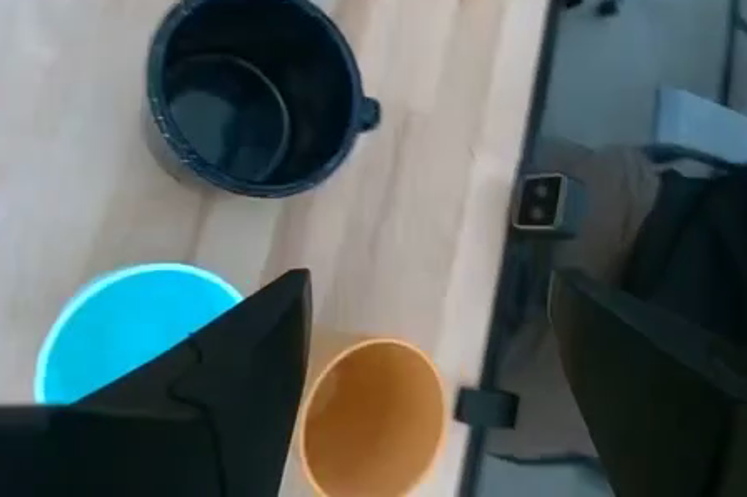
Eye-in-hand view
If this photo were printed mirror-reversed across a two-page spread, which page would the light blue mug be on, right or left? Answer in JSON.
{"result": "right"}

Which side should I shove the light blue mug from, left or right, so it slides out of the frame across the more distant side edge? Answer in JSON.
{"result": "left"}

